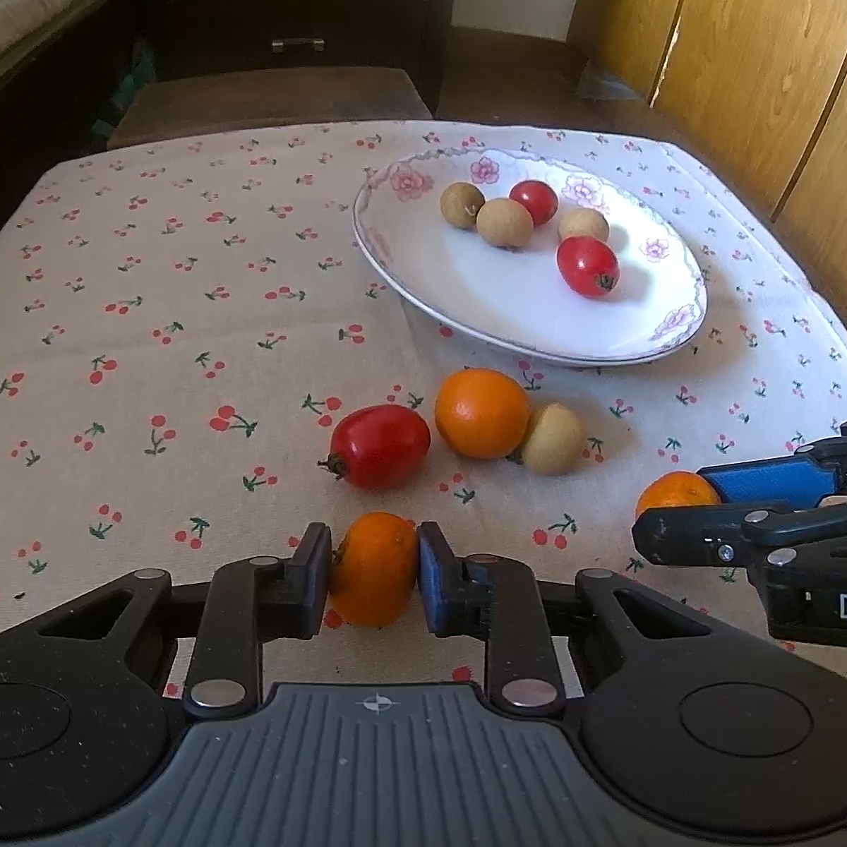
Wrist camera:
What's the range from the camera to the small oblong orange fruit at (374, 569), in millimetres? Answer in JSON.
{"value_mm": 137}
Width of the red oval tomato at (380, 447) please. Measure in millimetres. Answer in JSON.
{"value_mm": 37}
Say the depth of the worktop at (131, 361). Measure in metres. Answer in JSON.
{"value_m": 0.213}
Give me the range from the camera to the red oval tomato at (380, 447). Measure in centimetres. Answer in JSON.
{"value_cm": 17.5}
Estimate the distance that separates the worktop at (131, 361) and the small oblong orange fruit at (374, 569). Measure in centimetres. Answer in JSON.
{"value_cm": 14.6}
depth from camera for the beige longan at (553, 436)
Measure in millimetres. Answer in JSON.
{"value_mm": 184}
